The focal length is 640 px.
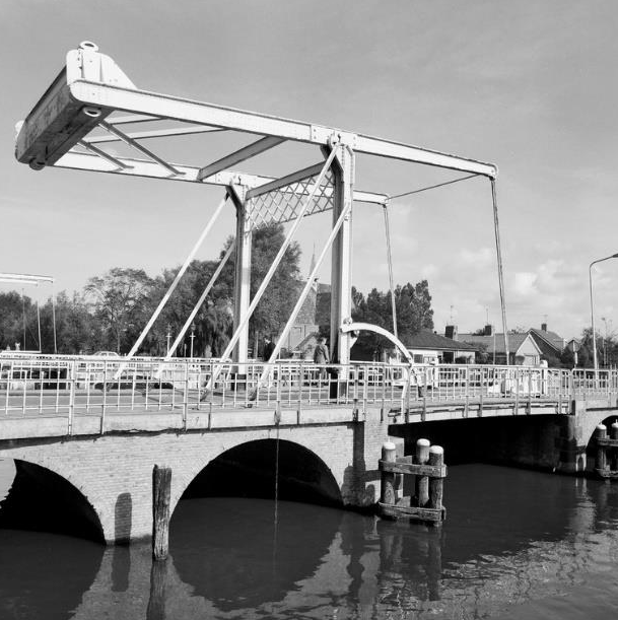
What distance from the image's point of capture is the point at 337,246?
48.7 feet

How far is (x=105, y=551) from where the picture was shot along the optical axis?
10.3 metres

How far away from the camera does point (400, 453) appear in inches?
546

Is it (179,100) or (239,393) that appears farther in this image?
(239,393)

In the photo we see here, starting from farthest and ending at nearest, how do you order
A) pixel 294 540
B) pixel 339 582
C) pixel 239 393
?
pixel 239 393
pixel 294 540
pixel 339 582

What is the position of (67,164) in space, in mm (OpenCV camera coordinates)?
(-5567, -3346, 14785)

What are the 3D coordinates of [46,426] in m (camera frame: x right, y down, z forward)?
(-3.86, 1.71, 9.44)

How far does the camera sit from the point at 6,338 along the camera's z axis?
64144 millimetres

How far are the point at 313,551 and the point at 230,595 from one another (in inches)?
95.6

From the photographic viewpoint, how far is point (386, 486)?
13403 mm

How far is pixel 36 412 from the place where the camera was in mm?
10769

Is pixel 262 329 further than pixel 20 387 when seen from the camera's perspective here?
Yes

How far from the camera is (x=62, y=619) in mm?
8301

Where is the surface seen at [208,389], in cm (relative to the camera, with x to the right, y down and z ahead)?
(-194, 153, 1241)

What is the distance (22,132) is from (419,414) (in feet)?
33.6

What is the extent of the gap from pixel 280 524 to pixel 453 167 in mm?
10059

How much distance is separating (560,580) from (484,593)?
1.65 metres

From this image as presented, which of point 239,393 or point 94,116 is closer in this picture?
point 94,116

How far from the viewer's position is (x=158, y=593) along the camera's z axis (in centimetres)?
917

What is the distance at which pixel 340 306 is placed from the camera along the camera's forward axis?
1461 centimetres

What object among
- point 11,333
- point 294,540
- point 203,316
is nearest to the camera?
point 294,540

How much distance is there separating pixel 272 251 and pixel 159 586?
33923 millimetres

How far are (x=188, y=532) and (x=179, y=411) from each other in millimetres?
2541
